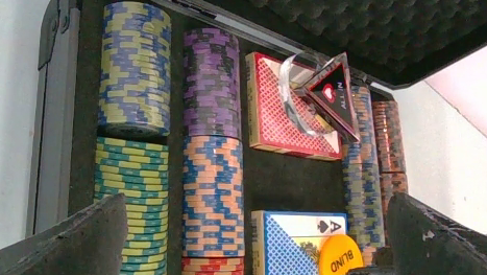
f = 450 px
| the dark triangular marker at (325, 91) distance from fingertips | 19.6cm. |
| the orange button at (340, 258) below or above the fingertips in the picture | Below. |
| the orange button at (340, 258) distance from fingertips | 19.1cm. |
